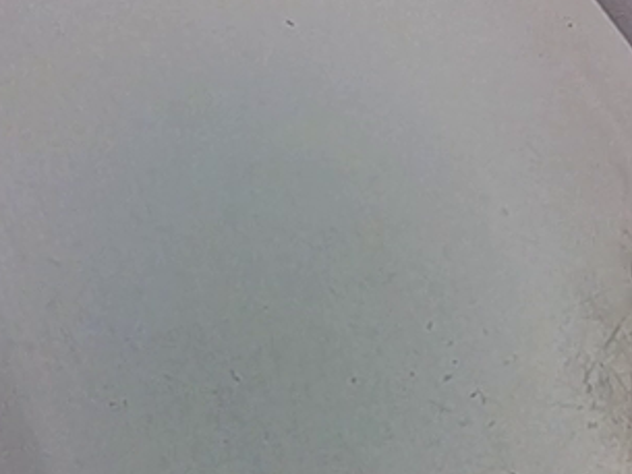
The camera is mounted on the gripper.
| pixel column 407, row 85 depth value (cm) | 48.7 |
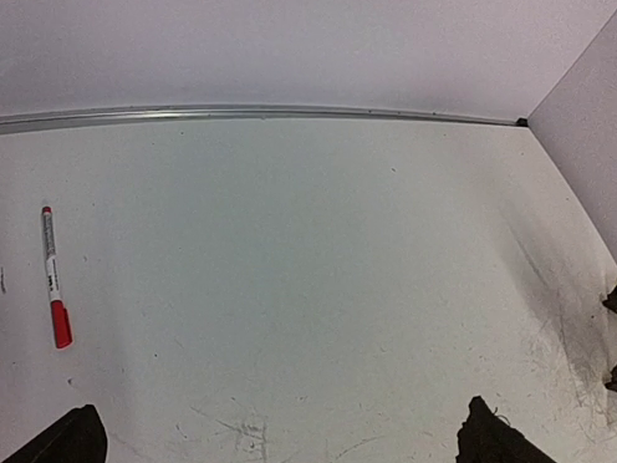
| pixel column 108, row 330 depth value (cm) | 32.8 |
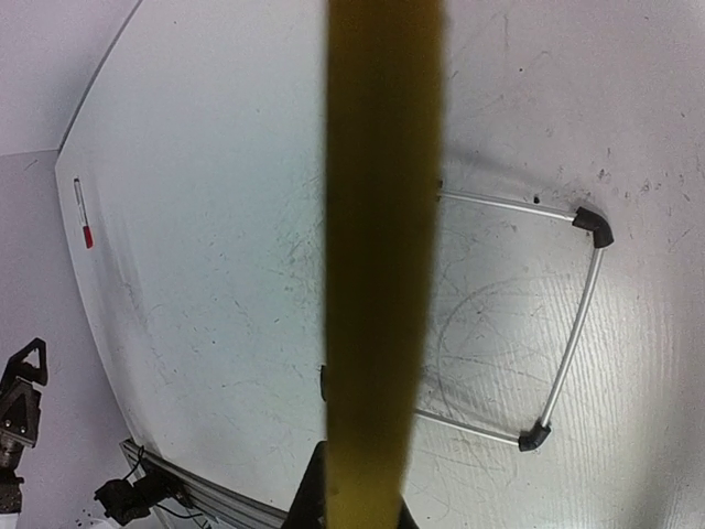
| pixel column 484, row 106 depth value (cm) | 19.2 |
